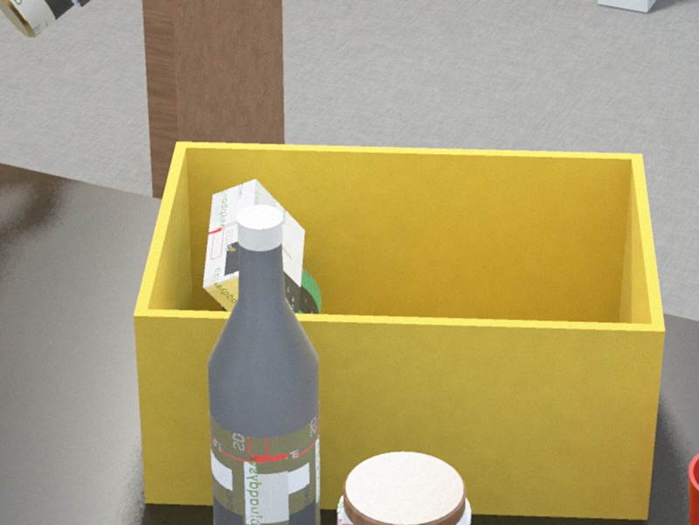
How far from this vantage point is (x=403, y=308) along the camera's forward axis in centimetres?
184.5

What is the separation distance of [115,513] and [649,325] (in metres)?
0.426

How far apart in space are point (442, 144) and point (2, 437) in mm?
1771

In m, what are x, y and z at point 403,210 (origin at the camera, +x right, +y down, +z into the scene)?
(0.044, -0.043, 1.794)

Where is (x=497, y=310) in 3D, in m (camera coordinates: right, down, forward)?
(0.126, 0.040, 1.841)

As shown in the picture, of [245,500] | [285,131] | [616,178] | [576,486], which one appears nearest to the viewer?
[245,500]

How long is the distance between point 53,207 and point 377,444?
21.43 inches

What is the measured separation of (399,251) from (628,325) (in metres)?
0.313

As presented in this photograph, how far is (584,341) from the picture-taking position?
1.552 m

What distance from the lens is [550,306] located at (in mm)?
1837

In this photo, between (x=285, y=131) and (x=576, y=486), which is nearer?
(x=576, y=486)

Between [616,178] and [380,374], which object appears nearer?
[380,374]

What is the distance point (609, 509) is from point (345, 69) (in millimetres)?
2075

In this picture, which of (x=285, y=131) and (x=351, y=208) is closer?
(x=351, y=208)

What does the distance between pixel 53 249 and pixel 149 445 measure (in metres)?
0.390

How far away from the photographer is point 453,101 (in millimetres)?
3537

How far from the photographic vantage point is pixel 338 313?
185.1 cm

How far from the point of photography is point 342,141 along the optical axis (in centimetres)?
342.1

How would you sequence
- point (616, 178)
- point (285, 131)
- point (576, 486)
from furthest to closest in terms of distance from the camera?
point (285, 131), point (616, 178), point (576, 486)

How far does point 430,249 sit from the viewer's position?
5.948 ft

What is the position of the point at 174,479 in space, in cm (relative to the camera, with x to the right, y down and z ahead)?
(-13.2, 16.3, 163.7)

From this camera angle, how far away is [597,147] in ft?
11.170

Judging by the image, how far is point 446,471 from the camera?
1.466m
